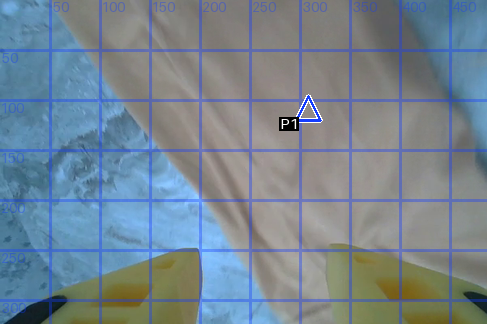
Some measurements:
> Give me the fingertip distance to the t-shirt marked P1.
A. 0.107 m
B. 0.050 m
A
